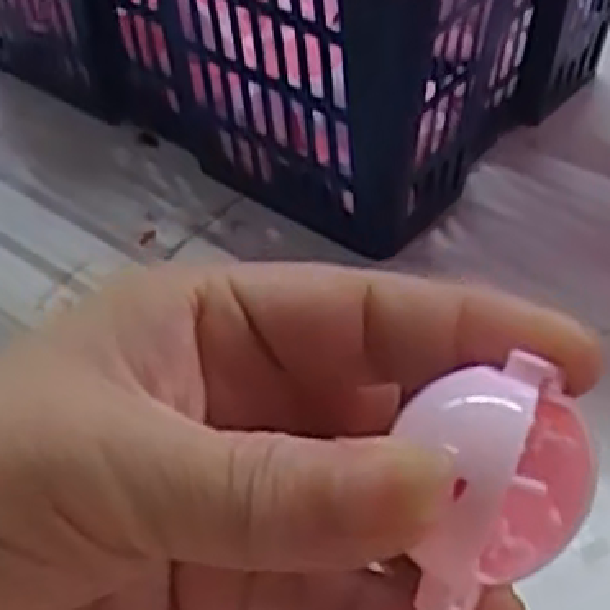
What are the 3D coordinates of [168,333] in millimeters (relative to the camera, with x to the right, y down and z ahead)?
(-23, 5, 197)

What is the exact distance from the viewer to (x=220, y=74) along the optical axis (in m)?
0.348

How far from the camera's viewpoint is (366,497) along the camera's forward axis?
6.64 inches

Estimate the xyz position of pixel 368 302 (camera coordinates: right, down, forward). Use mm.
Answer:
(10, 0, 197)

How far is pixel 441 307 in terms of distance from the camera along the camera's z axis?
19.4 centimetres

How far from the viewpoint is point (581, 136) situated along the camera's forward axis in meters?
0.396

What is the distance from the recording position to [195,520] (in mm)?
172

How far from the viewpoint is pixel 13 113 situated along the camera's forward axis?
0.413 m

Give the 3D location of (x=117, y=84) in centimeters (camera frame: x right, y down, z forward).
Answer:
(-6.5, -7.7, 40.3)

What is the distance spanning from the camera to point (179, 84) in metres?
0.376

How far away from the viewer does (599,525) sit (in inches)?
11.15

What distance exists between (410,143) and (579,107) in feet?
0.340

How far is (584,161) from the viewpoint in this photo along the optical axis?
0.387 m
